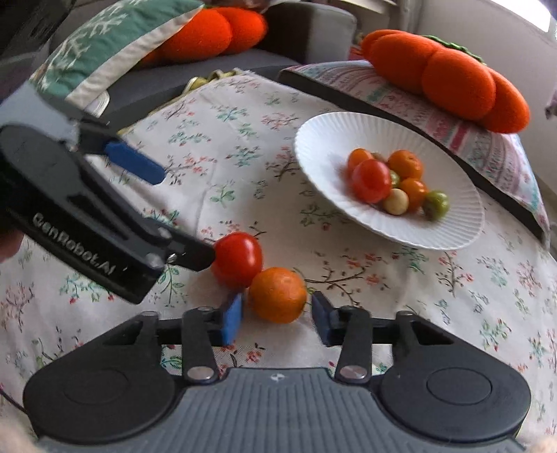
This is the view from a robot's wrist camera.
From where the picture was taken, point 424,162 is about 11 inches away.
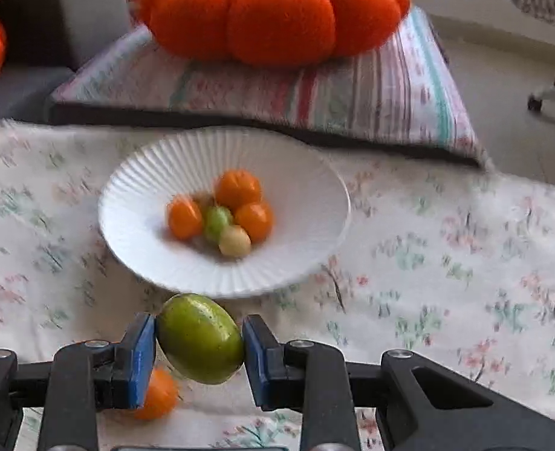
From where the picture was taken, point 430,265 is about 15 inches away.
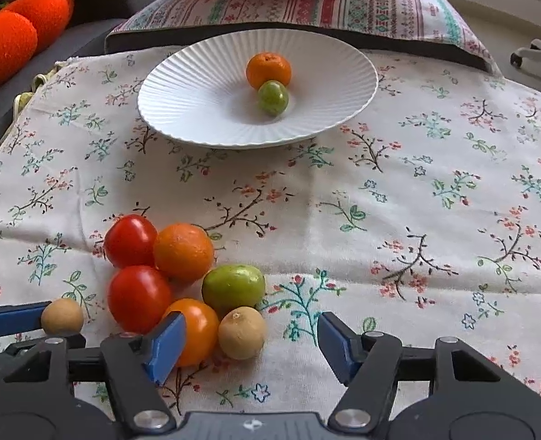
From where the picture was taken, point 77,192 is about 11 inches away.
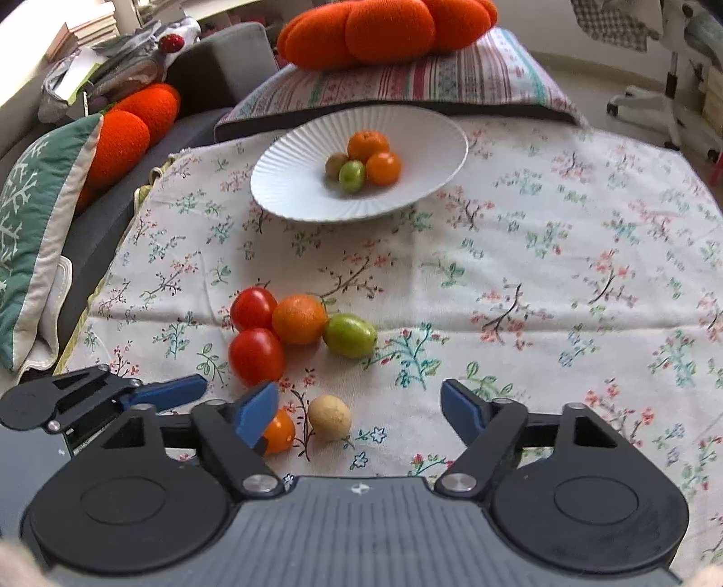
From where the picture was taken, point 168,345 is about 10 inches away.
